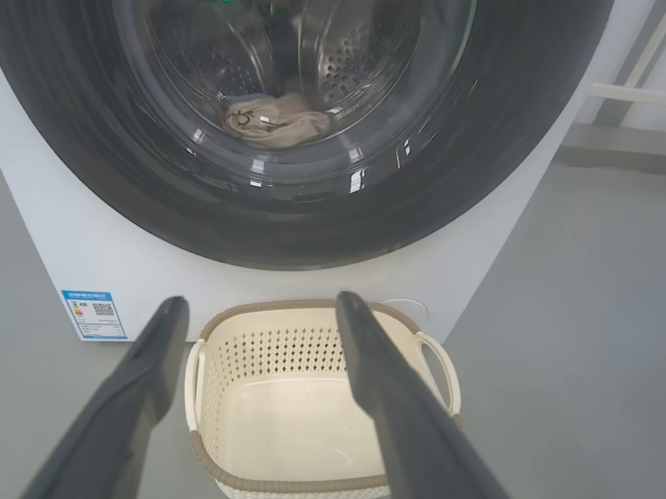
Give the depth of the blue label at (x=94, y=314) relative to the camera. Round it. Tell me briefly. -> Estimated at 0.48 m.
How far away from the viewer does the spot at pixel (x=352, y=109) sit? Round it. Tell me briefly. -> Around 0.41 m.
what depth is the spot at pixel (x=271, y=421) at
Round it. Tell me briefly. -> Depth: 0.51 m.
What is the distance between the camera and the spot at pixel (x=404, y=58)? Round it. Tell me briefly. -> I'd say 0.36 m.
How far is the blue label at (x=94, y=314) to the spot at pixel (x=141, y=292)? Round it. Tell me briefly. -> 0.09 m
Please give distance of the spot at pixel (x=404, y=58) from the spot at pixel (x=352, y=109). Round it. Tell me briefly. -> It's about 0.07 m.
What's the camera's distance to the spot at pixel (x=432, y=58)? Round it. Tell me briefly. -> Roughly 0.35 m.
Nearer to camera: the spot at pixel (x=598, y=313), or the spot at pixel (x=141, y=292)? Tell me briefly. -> It looks like the spot at pixel (x=141, y=292) is nearer.
